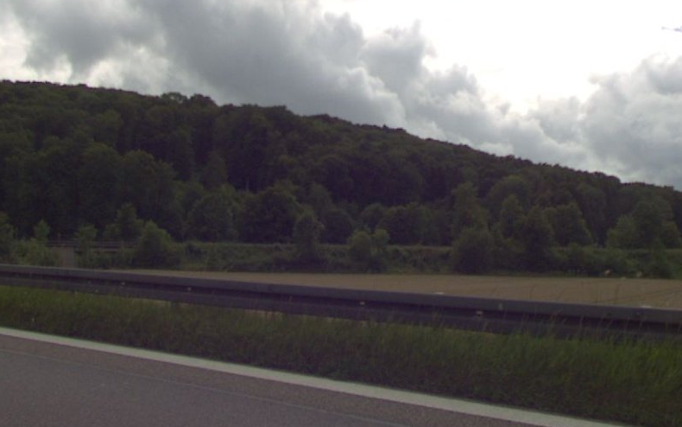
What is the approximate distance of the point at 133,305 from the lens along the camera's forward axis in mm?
10201

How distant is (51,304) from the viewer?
11.3 meters

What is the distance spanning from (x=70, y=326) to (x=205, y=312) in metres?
1.93

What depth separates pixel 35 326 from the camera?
36.4ft

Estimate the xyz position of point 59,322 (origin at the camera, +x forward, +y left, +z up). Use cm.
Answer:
(1089, 358, -133)

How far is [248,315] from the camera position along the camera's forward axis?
9.54 metres

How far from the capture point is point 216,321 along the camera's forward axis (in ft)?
31.1

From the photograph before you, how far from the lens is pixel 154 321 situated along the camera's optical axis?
32.1 feet

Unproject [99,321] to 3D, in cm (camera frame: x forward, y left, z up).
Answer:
(1036, 291, -126)

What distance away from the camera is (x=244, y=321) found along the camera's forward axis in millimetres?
9189

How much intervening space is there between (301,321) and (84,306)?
3.33m

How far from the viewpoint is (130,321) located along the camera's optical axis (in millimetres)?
9891

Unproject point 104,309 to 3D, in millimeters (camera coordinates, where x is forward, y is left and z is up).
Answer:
(10374, 2868, -1104)

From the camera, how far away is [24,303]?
456 inches
